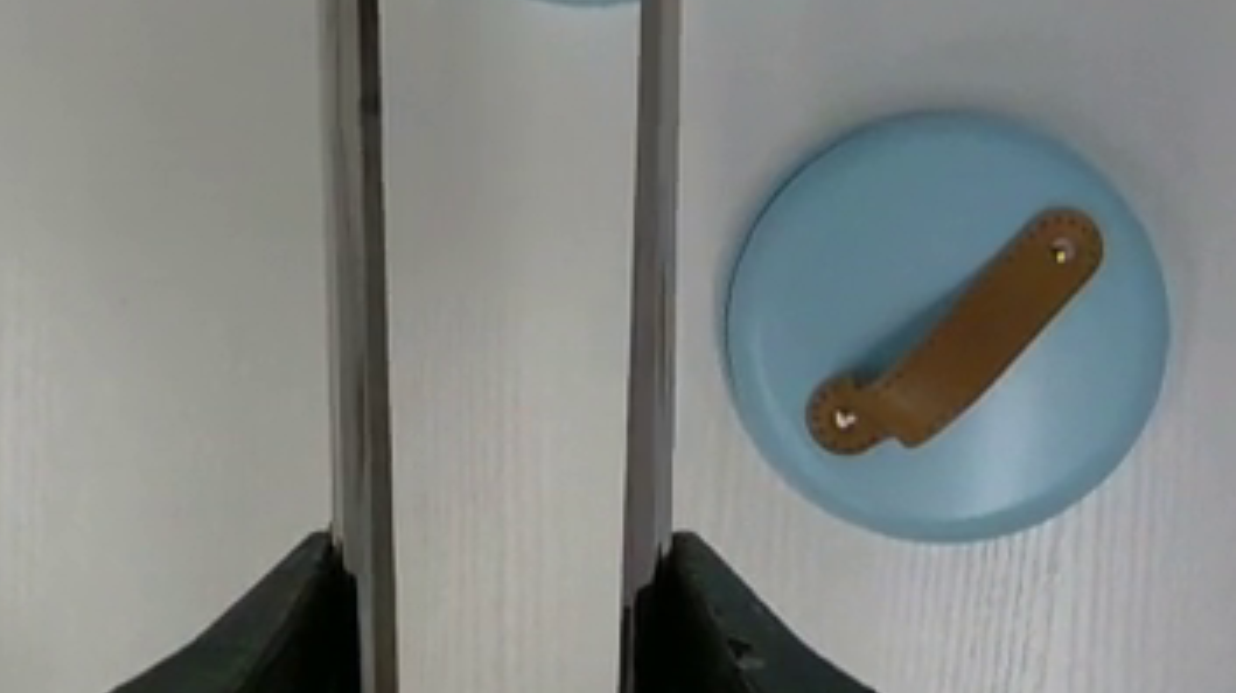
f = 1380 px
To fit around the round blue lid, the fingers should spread 10.7 cm.
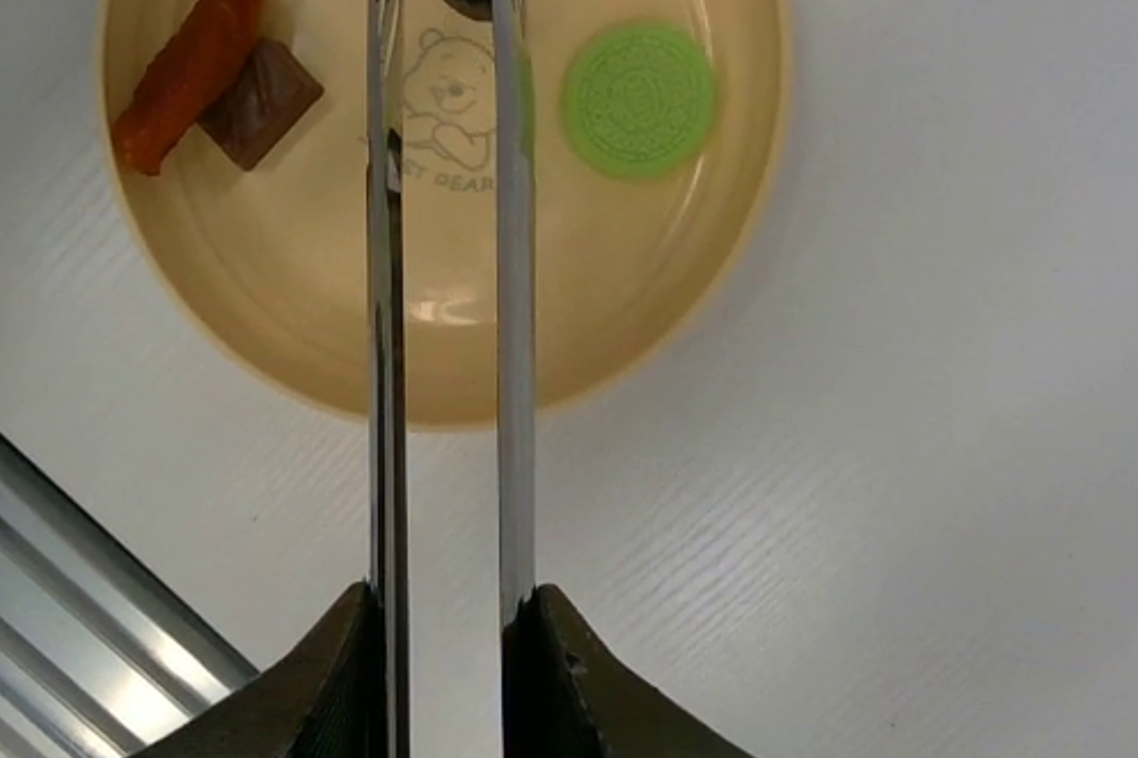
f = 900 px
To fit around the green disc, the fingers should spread 4.5 cm.
